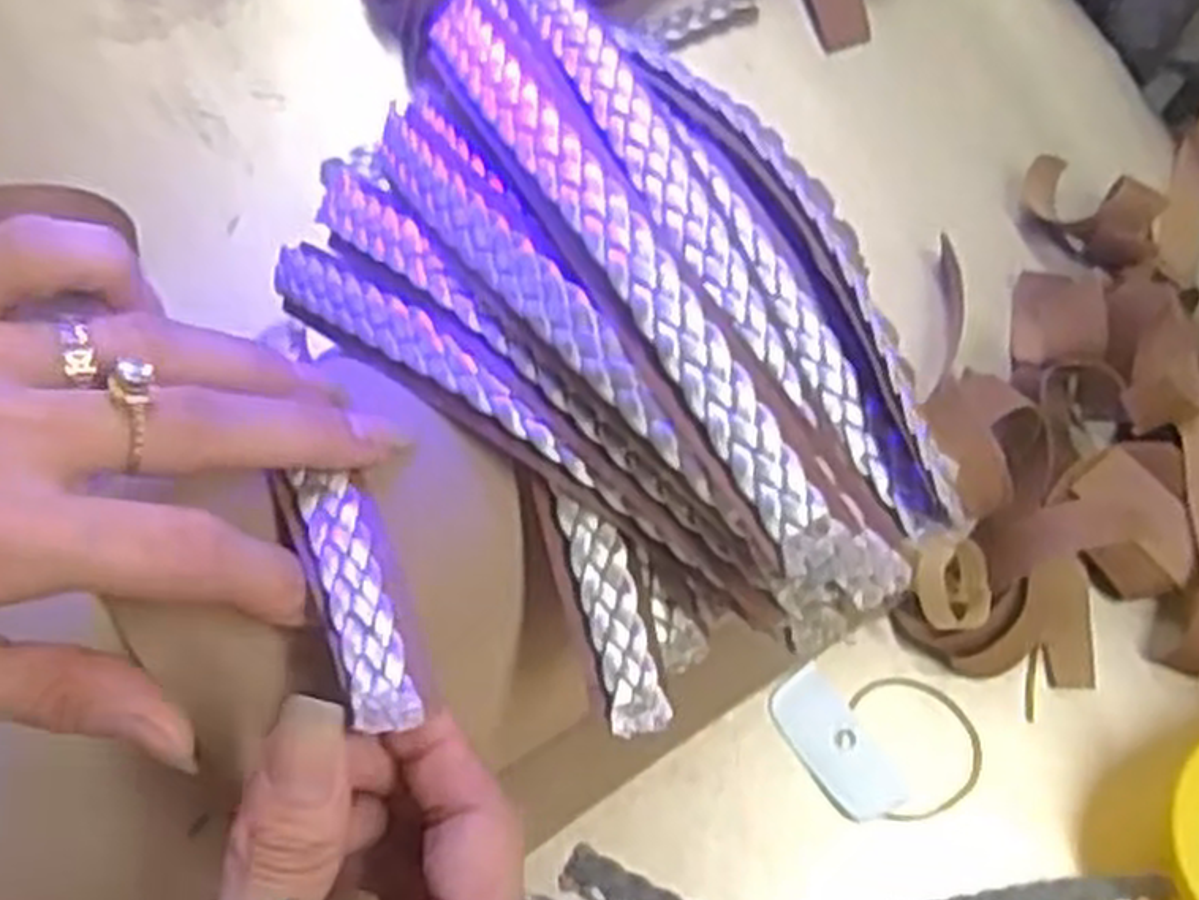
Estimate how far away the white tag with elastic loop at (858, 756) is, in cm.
38.6
